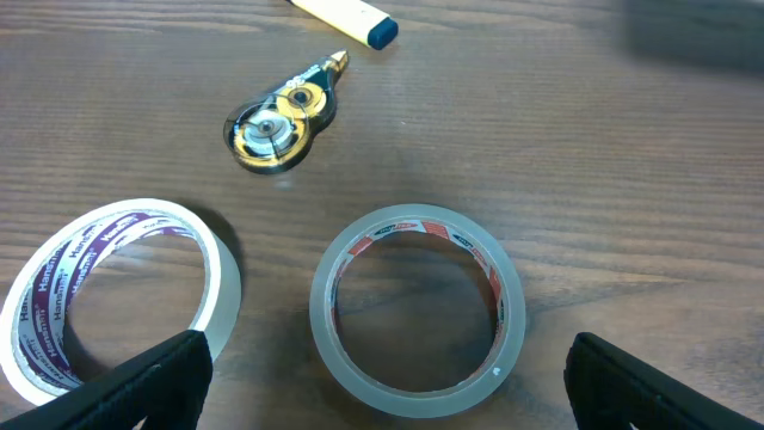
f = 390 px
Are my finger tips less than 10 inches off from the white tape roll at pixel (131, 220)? Yes
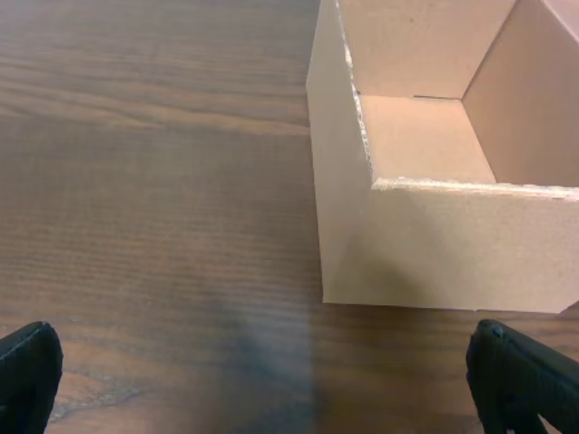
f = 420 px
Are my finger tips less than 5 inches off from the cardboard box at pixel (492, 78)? No
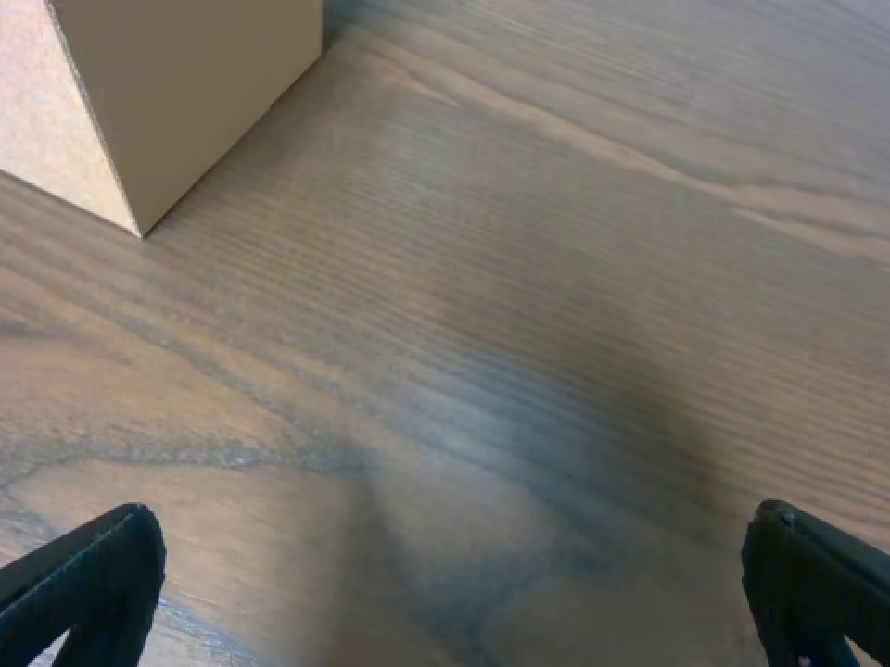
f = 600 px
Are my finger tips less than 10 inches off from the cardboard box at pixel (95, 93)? Yes
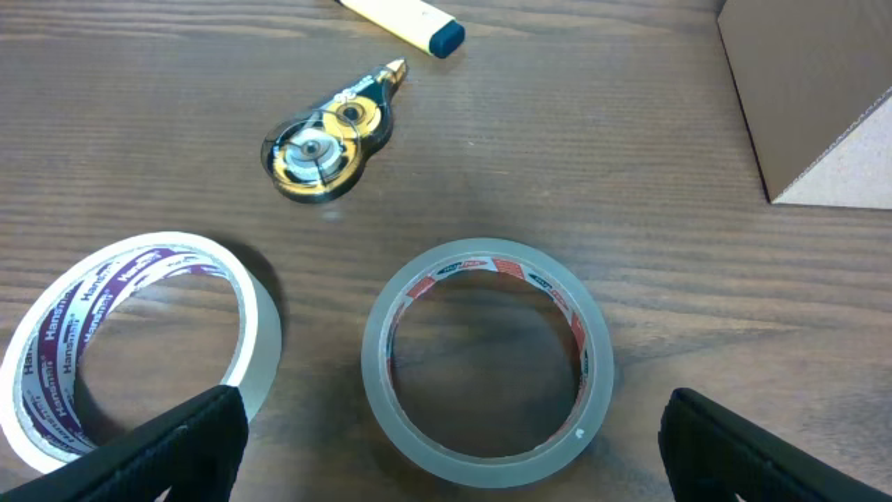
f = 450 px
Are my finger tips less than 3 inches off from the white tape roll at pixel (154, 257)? No
